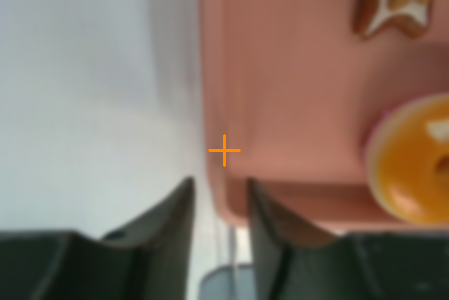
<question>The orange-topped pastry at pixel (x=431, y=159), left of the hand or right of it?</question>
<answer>right</answer>
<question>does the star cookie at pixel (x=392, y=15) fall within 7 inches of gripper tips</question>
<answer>yes</answer>
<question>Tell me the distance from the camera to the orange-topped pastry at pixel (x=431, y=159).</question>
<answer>5.2 inches</answer>
